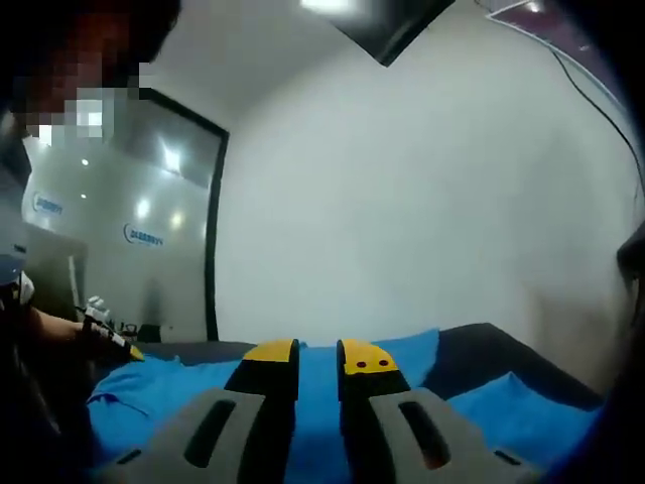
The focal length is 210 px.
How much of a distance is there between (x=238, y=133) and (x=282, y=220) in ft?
3.268

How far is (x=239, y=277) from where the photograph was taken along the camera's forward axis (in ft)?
3.372

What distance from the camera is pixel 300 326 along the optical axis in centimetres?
77.9

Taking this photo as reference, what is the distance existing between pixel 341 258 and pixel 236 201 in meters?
0.784

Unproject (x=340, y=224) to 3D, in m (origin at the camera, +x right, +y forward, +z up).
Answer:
(0.070, 0.779, 0.062)

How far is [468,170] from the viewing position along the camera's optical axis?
0.550 metres

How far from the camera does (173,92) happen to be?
99.7 centimetres

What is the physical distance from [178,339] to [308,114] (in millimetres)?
1419

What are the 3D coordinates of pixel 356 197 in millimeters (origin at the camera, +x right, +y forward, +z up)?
(129, 766, 162)

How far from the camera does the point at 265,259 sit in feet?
3.116

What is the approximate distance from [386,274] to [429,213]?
24.1 centimetres

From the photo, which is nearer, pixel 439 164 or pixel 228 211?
pixel 439 164

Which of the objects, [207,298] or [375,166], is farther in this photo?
[207,298]

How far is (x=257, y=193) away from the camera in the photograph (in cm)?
108.9

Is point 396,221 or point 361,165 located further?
point 361,165

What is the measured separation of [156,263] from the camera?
887 millimetres

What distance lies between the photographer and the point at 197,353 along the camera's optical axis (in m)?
0.557
